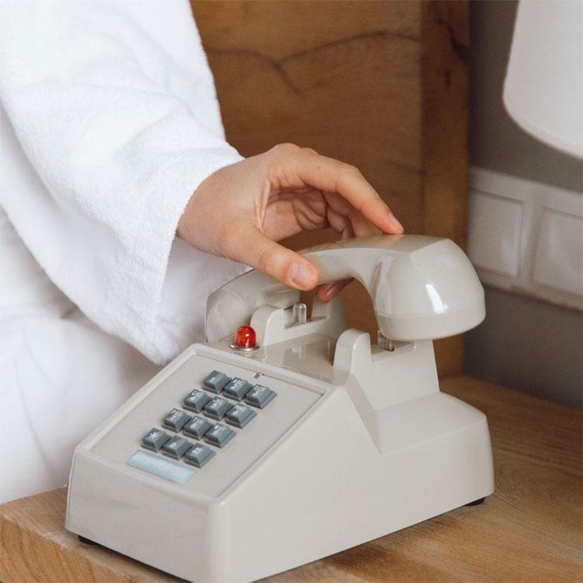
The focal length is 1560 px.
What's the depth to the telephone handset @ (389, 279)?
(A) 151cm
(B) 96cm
B
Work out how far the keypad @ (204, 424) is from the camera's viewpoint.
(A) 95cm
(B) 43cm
A
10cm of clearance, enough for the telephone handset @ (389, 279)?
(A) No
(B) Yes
B
